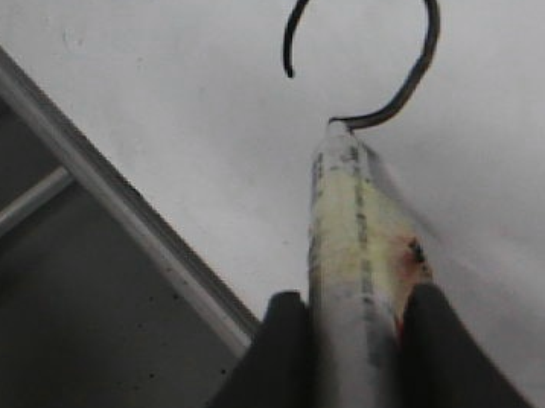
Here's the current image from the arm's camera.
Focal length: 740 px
* **sensor-to-marker at (355, 256) distance:** 132 millimeters
* **distance from camera to the spot at pixel (116, 34):** 258 millimeters
* **camera depth of the spot at pixel (338, 32):** 193 millimeters
* **the spot at pixel (494, 154) or the spot at pixel (122, 396) in front:** the spot at pixel (494, 154)
* **depth of the spot at pixel (445, 177):** 186 millimeters
* **the spot at pixel (299, 8) depth (from camera):** 199 millimeters
